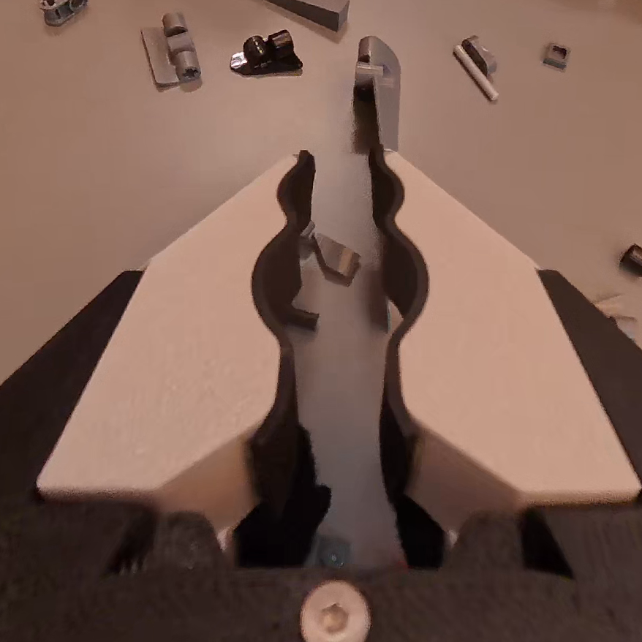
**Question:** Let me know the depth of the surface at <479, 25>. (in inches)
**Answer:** I'd estimate 7.7 inches.

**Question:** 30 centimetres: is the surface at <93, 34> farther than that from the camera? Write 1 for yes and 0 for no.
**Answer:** 0

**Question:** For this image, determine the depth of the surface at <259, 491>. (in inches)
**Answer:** 3.1 inches, roughly.

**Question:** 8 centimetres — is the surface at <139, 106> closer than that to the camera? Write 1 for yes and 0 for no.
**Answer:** 0

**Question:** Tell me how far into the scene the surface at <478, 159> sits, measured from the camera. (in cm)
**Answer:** 18.4 centimetres, roughly.

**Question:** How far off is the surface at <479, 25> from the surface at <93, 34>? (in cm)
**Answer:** Close to 13.6 centimetres.

